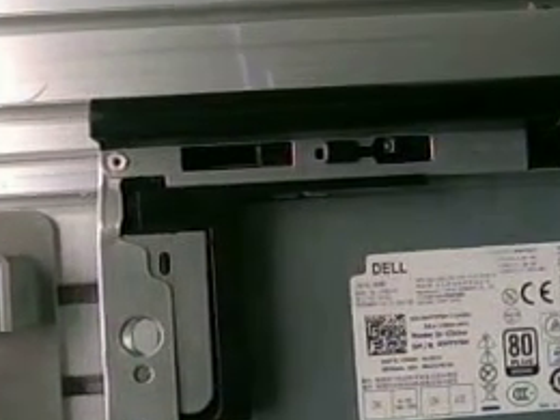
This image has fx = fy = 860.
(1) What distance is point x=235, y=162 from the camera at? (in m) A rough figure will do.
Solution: Depth: 0.21m.
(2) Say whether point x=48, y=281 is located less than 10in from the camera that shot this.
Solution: No.
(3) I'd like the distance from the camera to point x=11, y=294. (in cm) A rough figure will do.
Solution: 32cm from the camera.
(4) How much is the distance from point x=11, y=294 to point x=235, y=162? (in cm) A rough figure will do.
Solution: They're about 16cm apart.
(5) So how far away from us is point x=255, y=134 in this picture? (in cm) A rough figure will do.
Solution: Approximately 21cm.
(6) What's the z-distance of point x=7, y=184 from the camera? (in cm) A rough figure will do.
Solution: The camera is 37cm from point x=7, y=184.
